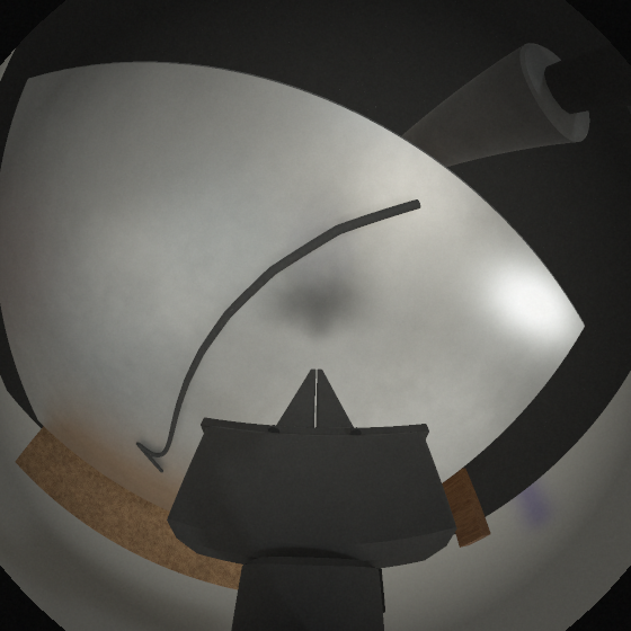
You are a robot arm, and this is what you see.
Relative to the camera, the spot at (140, 415) sits at a depth of 0.22m.
The direct distance between the spot at (553, 284) and the spot at (92, 286) works out to 0.41m.
In this image, the depth of the spot at (464, 219) is roughly 0.14m.
The camera sees the spot at (344, 286) at a depth of 0.16m.
The estimated distance from the spot at (140, 415) to the spot at (344, 286) is 0.26m.
Looking through the camera, the spot at (553, 284) is about 0.15m away.
Along the camera's viewing axis, the spot at (92, 286) is 0.16m out.
